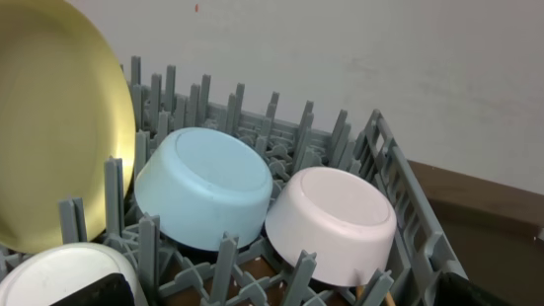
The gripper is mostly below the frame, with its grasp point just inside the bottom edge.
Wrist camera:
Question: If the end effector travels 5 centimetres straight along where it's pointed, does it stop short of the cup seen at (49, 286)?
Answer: no

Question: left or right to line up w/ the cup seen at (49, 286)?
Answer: left

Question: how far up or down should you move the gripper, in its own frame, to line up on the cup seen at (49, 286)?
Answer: down by 3.1 centimetres

